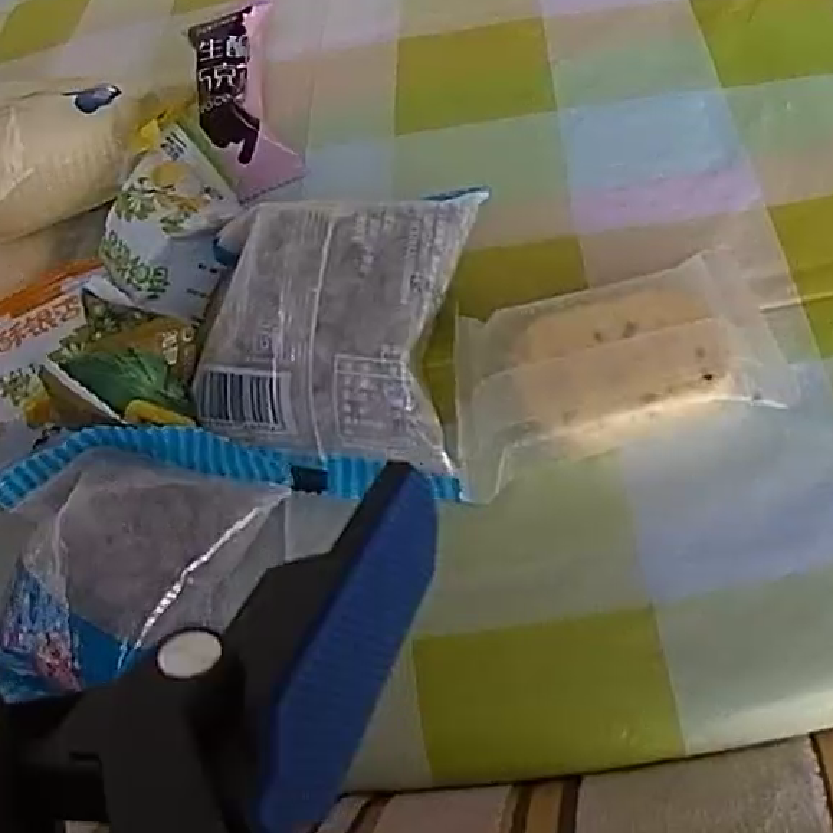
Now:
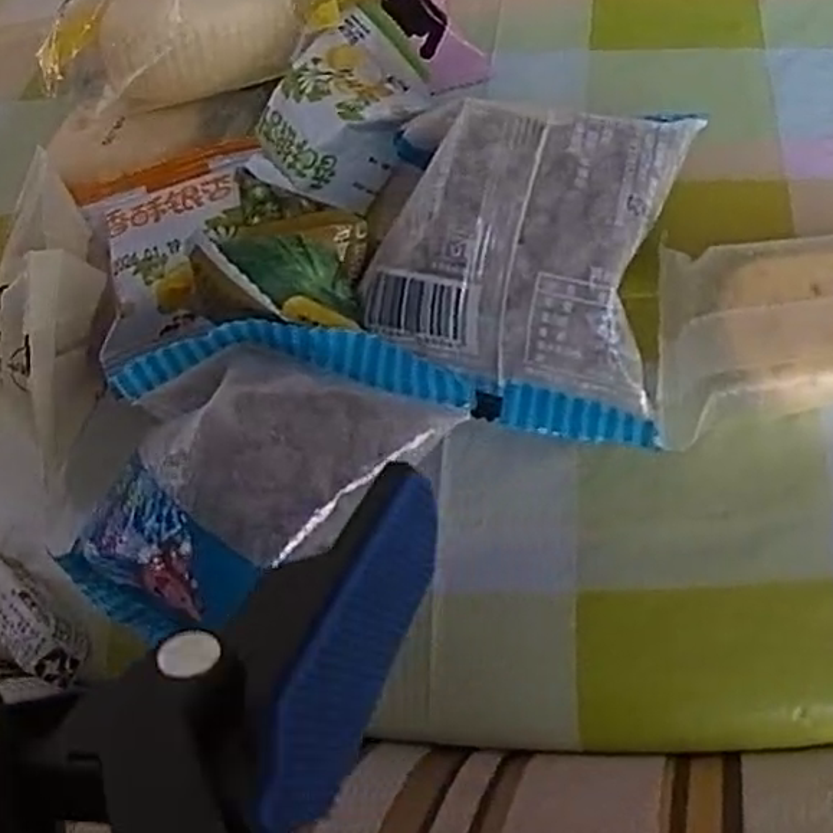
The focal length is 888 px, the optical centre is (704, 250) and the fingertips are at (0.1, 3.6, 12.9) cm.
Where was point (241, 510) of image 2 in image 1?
[107, 597]
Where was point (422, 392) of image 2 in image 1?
[247, 474]
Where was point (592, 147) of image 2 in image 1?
[375, 234]
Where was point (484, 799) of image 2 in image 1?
out of view
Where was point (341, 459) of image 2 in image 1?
[185, 542]
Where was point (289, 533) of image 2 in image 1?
[147, 612]
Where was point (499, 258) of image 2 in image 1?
[302, 346]
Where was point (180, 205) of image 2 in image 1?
[37, 328]
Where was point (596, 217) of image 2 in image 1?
[386, 299]
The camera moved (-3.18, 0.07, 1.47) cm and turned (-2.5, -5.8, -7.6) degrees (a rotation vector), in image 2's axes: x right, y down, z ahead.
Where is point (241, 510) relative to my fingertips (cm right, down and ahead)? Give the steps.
In image 1: (107, 597)
Lens distortion: too large to triangulate
Estimated depth ≈ 14.4 cm
Right of the camera ≈ -8.6 cm
Down from the camera ≈ 4.8 cm
From the fingertips = (right, down, depth) - fingertips = (-8.6, 4.8, 14.4) - (0.1, 3.6, 12.9) = (-8.7, 1.2, 1.5) cm
Is that point where the fingertips would close? no
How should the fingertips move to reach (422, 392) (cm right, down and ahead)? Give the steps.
In image 1: (247, 474)
Lens distortion: too large to triangulate
Estimated depth ≈ 17.0 cm
Right of the camera ≈ -5.7 cm
Down from the camera ≈ 2.8 cm
From the fingertips = (right, down, depth) - fingertips = (-5.7, 2.8, 17.0) - (0.1, 3.6, 12.9) = (-5.8, -0.8, 4.1) cm
Is that point where the fingertips would close? no
